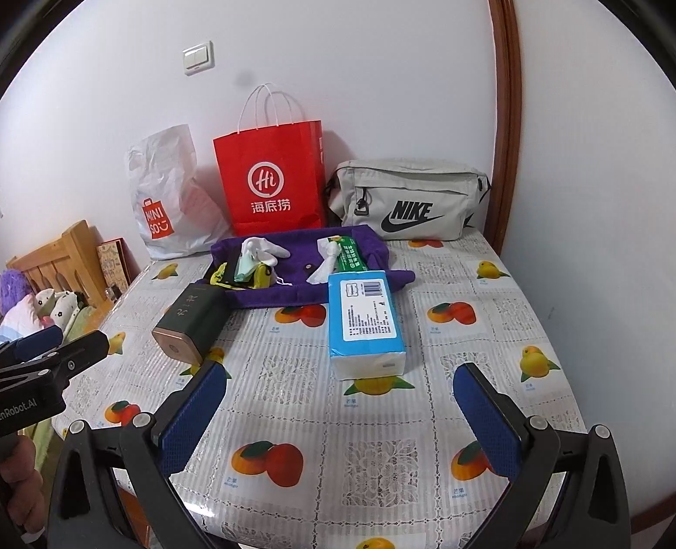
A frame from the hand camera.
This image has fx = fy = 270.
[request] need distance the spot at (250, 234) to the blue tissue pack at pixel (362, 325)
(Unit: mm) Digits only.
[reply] 438
